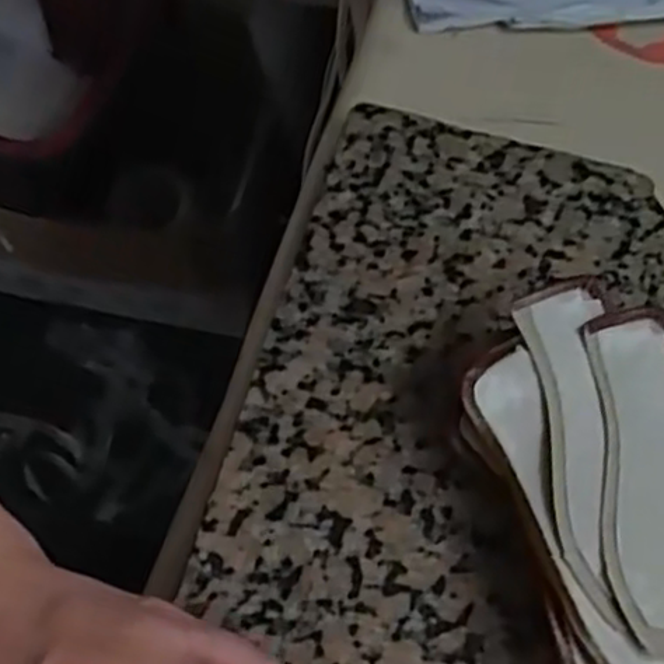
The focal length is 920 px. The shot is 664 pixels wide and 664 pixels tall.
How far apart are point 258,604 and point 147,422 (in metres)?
0.77

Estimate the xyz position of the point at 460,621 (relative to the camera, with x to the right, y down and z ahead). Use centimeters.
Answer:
(4.2, 9.5, 29.6)

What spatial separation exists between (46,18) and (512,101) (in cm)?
70.0

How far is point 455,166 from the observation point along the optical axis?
0.40m

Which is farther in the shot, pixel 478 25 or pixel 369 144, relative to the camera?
pixel 478 25

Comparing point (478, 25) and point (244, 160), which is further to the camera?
point (244, 160)

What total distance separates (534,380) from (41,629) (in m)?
0.17

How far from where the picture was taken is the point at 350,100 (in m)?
0.42

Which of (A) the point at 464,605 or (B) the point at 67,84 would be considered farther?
(B) the point at 67,84

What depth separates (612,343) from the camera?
1.010ft

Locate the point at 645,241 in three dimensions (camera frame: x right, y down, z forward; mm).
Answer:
(129, -37, 383)

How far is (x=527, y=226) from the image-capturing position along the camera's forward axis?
15.14 inches

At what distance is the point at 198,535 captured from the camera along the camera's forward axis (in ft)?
1.01

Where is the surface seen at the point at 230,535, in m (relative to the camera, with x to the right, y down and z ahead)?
(-0.034, 0.069, 0.308)

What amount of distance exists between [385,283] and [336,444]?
2.87 inches

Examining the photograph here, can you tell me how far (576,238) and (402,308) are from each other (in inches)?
3.27

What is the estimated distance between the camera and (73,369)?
42.54 inches

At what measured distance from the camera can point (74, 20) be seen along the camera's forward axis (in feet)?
3.19

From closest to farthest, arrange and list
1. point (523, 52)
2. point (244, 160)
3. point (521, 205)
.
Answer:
1. point (521, 205)
2. point (523, 52)
3. point (244, 160)

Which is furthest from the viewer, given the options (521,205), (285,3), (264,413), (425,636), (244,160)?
(244,160)

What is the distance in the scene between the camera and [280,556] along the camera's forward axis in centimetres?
30.5

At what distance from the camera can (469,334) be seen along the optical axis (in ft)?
1.16

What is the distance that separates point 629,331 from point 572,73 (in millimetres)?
192
